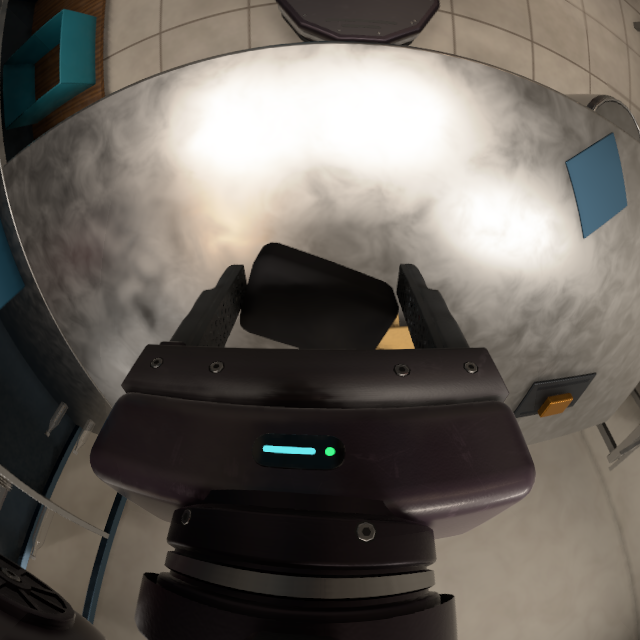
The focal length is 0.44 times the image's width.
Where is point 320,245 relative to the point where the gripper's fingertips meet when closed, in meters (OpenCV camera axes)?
(0.000, -0.065, 0.166)

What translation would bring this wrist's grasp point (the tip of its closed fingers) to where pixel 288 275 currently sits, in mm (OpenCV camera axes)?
(-15, 4, -33)

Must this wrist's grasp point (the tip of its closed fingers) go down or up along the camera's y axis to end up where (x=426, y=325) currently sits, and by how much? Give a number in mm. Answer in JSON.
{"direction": "down", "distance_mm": 27}

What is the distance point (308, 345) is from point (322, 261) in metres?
0.05

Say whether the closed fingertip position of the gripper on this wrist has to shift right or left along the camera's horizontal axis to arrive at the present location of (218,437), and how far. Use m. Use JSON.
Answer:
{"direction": "left", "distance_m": 0.023}

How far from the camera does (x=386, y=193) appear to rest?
0.29 m

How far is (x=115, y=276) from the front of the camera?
359 mm

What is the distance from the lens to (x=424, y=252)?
32.6cm

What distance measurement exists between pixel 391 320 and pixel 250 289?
74 millimetres

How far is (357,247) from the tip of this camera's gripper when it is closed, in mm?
183

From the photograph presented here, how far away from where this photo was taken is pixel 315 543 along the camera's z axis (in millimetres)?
32

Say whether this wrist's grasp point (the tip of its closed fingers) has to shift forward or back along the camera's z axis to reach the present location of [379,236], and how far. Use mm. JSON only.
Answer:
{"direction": "forward", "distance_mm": 156}

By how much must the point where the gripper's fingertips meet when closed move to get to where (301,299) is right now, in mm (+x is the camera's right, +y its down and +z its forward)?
(-10, 15, -26)

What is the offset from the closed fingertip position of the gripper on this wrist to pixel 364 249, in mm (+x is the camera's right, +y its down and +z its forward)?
(53, -60, 167)

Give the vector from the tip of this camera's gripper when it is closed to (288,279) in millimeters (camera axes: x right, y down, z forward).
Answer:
(-16, 6, -32)

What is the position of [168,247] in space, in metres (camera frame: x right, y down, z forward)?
(-0.204, -0.098, 0.332)

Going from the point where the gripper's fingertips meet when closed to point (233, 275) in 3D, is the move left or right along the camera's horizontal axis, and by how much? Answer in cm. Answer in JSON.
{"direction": "left", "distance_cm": 4.8}

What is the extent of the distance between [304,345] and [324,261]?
47 millimetres

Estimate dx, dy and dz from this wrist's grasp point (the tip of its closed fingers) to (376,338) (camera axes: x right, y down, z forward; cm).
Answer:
(3.0, 3.5, -1.3)

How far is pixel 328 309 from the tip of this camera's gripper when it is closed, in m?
0.03
